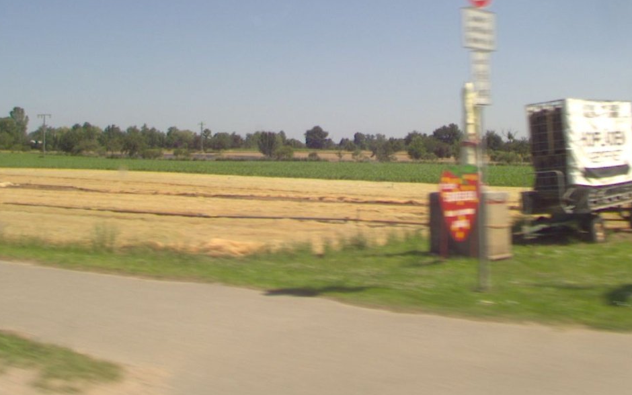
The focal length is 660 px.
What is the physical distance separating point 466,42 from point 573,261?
5.90 meters

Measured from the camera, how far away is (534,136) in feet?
48.2

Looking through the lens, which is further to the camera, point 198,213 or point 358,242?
point 198,213

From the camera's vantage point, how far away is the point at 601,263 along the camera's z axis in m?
11.1

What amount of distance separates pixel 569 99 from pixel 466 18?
848cm

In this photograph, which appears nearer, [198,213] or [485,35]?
[485,35]

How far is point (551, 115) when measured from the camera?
14.3m

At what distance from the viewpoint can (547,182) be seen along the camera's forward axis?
14597 millimetres

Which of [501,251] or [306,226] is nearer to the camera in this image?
[501,251]

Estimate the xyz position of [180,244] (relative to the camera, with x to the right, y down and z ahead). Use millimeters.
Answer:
(-2620, 857, 13031)

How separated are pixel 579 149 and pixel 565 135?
1.38 feet

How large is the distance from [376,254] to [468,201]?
241cm

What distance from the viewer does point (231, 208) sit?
26902mm

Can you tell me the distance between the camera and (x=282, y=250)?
40.0 ft

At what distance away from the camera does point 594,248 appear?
42.2ft

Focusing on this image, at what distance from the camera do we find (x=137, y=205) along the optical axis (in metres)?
27.8

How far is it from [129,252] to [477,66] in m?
6.91

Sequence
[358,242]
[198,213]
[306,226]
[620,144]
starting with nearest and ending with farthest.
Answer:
[358,242]
[620,144]
[306,226]
[198,213]

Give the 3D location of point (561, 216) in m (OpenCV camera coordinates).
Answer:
(5.39, 0.39, 14.49)

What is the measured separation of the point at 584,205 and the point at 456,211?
192 inches

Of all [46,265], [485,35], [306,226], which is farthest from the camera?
[306,226]

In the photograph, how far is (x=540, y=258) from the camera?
11804 millimetres

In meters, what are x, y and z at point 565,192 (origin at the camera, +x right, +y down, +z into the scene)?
(5.42, -0.12, 14.27)
